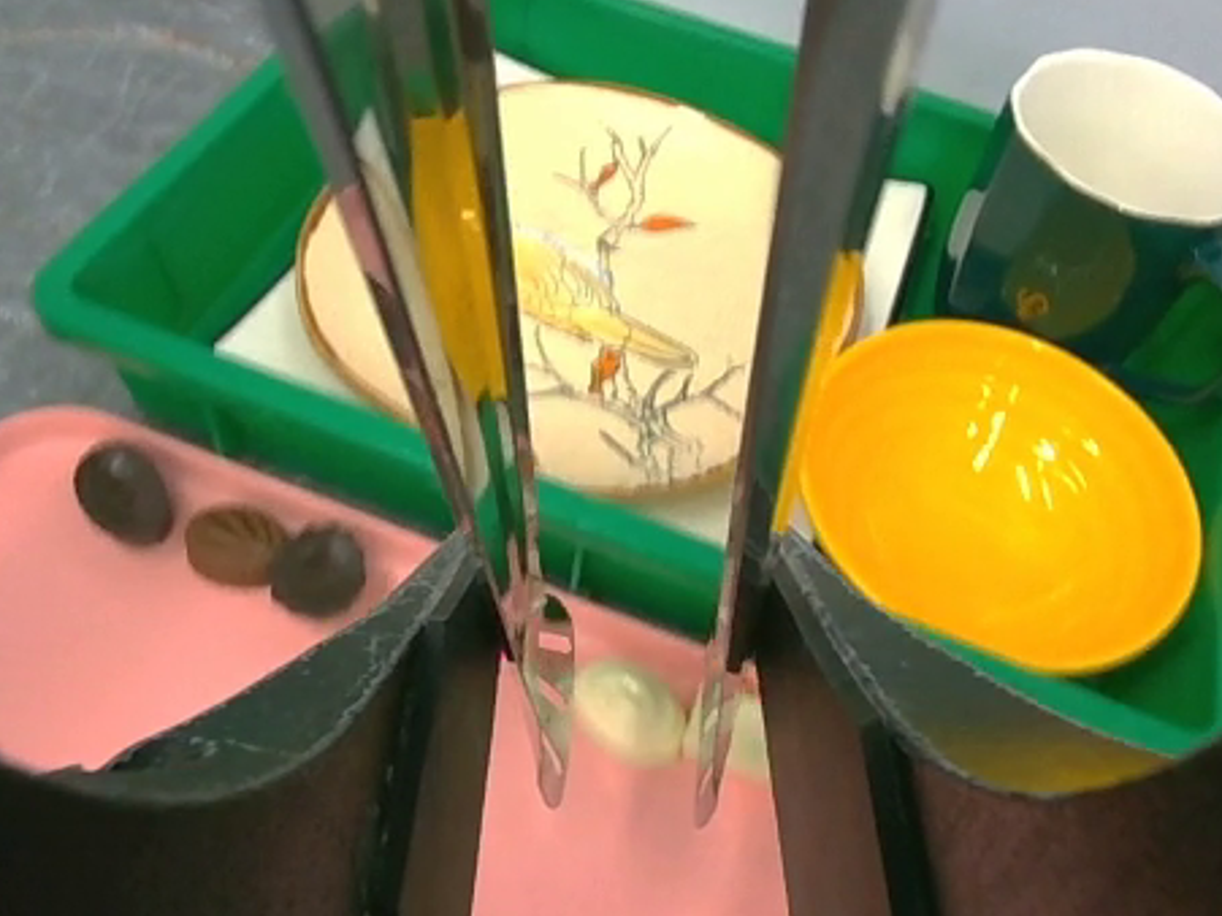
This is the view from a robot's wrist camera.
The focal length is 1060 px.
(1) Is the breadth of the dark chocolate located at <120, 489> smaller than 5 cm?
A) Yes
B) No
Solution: A)
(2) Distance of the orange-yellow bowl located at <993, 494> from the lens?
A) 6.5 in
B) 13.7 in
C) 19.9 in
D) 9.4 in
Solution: B)
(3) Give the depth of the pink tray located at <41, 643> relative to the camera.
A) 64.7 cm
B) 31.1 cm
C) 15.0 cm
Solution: B)
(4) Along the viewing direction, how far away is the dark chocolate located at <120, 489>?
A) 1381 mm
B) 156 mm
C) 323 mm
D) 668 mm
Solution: C)
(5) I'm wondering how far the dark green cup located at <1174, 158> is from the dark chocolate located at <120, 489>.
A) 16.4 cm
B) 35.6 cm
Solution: B)
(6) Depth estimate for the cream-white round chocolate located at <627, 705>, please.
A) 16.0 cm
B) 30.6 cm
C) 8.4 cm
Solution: B)
